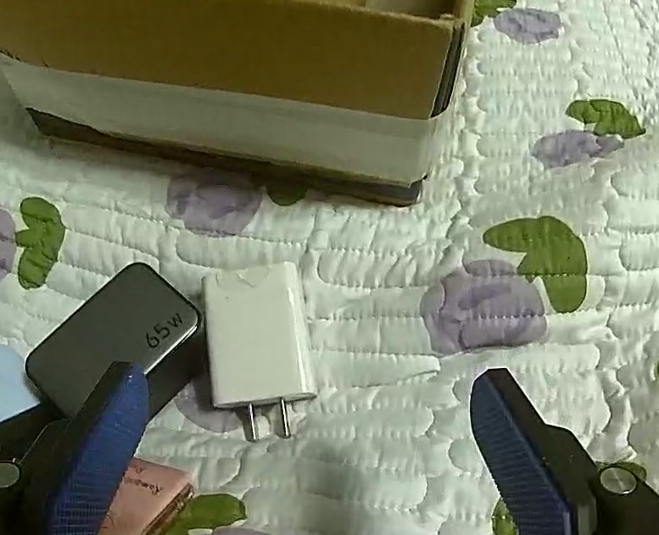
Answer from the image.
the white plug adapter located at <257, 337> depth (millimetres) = 197
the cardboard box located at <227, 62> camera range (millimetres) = 176
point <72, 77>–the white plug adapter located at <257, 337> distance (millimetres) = 140
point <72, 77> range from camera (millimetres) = 201
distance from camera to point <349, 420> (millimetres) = 188
